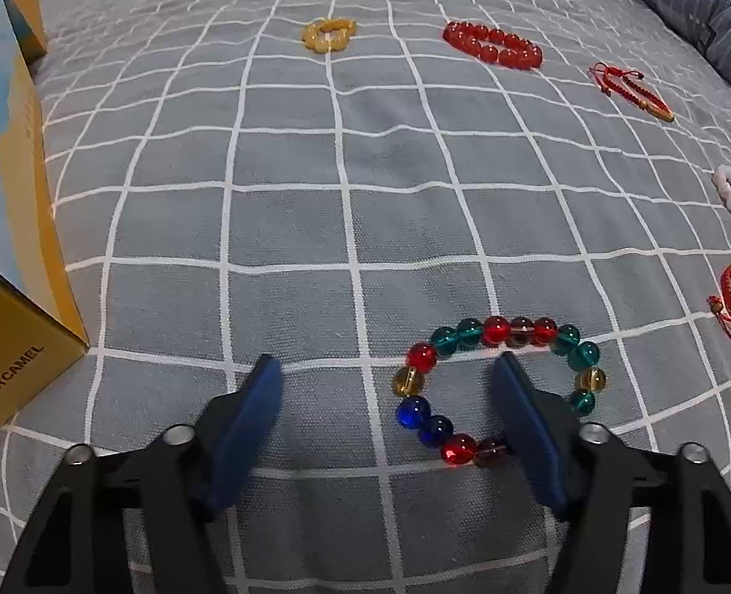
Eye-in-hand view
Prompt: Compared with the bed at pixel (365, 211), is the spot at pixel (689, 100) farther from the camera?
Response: Yes

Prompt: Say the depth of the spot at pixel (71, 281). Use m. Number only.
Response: 0.117

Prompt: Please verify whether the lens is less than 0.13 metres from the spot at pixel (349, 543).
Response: Yes

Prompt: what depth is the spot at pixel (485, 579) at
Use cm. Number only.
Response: 8.5

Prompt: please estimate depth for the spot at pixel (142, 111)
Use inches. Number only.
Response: 6.4

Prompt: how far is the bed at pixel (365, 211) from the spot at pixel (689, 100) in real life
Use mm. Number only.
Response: 395

